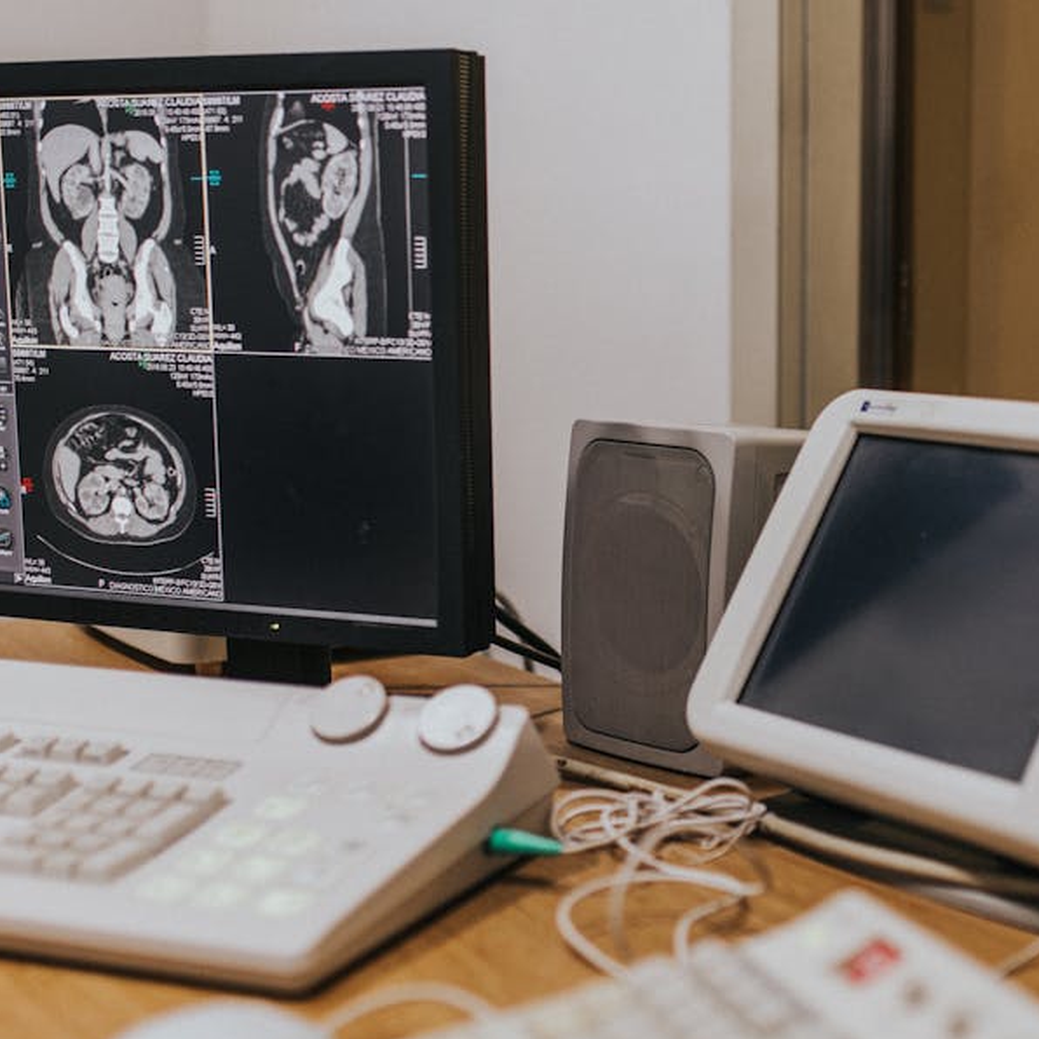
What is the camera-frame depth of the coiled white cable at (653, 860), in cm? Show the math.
Edges: (554, 813), (766, 813)
True span across the view ≈ 11.6 cm
Apparent span = 766 - 554 = 212 px
Focal length ≈ 1600 px
Distance = focal length × true span / apparent span = 1600 × 11.6 / 212 = 87.5 cm
